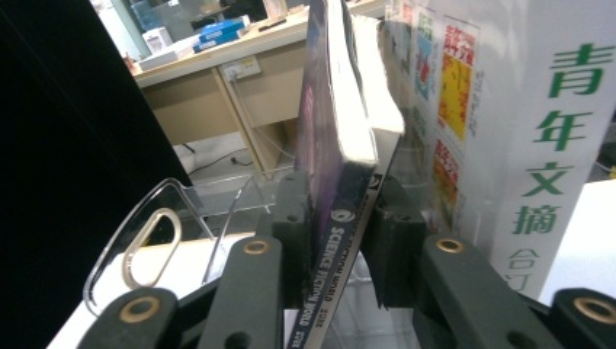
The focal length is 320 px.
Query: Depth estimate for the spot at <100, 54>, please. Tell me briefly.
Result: About 111.2 cm.
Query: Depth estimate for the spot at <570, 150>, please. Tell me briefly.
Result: About 6.4 cm.
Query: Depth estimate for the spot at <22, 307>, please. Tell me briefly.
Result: About 107.7 cm.
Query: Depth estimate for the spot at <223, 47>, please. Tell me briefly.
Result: About 140.7 cm.
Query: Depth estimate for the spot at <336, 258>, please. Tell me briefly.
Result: About 8.2 cm.
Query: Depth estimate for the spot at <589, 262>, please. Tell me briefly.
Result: About 26.4 cm.
